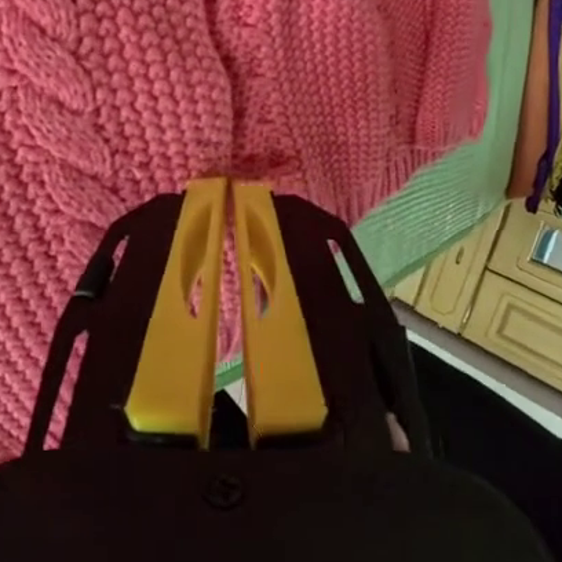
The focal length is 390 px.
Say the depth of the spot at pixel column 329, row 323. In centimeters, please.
8.5 centimeters
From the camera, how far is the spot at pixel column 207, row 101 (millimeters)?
132 millimeters
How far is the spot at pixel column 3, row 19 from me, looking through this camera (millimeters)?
76 millimeters
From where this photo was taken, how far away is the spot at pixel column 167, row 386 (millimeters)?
71 millimeters
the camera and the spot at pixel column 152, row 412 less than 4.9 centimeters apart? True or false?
false
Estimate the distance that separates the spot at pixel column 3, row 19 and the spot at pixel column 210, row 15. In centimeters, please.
7.7 centimeters
